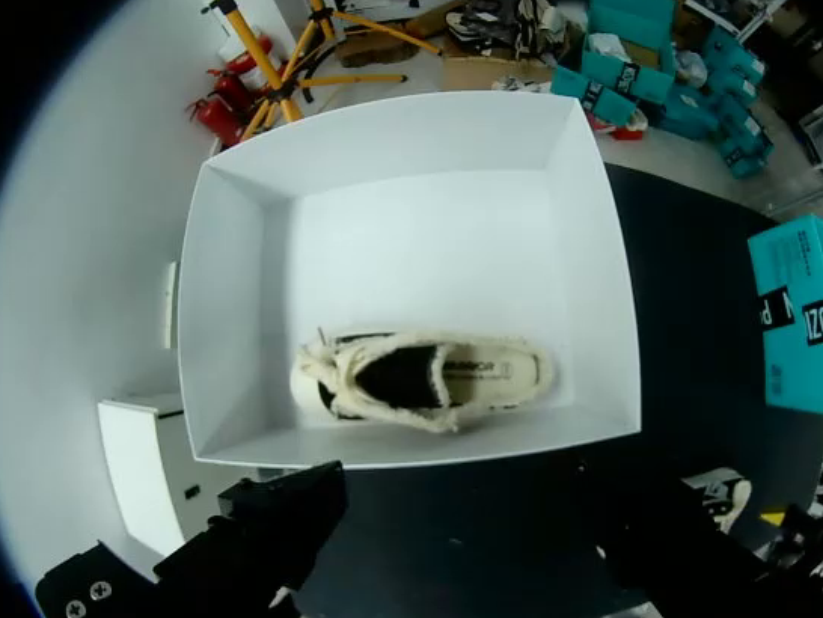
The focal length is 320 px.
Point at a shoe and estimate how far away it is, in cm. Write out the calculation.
Location: (421, 379)
Endpoints: (422, 332), (422, 428)
Size in the image = 428 − 332 = 96 px
Actual size ≈ 7.5 cm
Depth = focal length × actual size ÷ size in the image = 320 × 7.5 ÷ 96 = 25.0 cm
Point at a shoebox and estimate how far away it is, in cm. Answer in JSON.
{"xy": [443, 211], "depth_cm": 33.9}
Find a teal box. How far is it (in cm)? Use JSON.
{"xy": [597, 100], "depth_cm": 86.1}
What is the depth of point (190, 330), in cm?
21.4
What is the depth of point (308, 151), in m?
0.249
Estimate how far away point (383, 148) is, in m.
0.273
